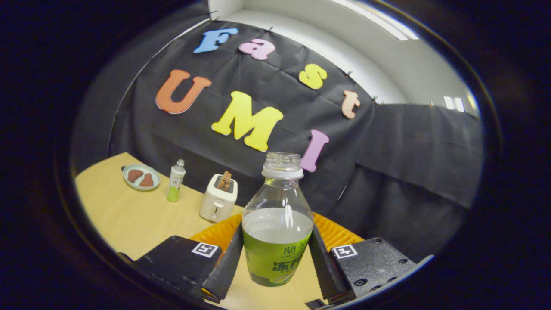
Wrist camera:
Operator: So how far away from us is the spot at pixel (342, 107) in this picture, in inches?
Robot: about 34.7 inches
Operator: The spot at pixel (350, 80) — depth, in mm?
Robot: about 860 millimetres
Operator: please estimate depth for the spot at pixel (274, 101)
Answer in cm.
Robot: about 75.5 centimetres
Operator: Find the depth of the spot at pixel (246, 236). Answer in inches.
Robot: about 3.7 inches
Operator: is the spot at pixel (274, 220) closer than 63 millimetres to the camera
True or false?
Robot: false
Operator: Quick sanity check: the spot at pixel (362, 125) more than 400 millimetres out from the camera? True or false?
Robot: true
